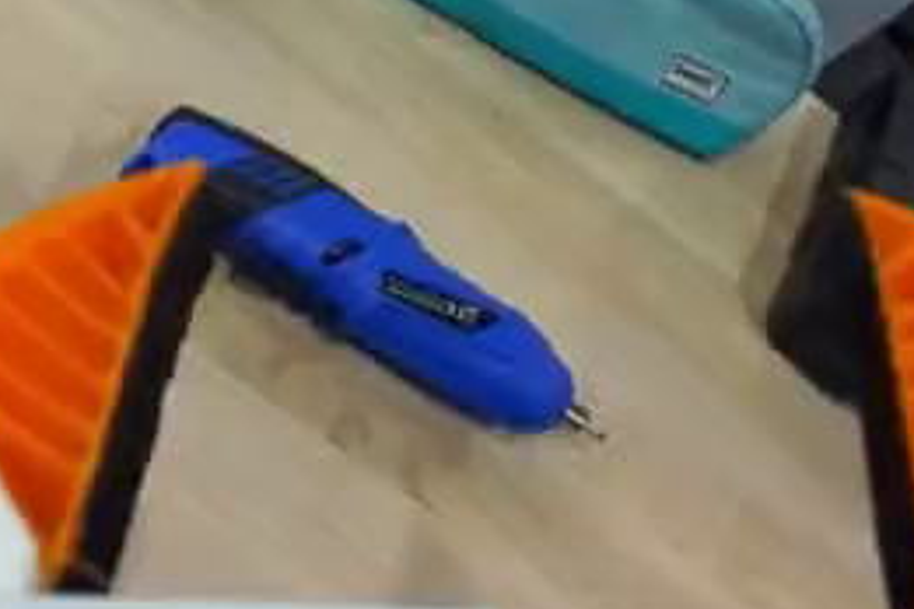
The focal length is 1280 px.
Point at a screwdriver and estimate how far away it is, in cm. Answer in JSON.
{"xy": [358, 299], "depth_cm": 50.6}
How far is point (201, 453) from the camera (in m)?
0.493
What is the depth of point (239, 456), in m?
0.499
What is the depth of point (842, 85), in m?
2.075
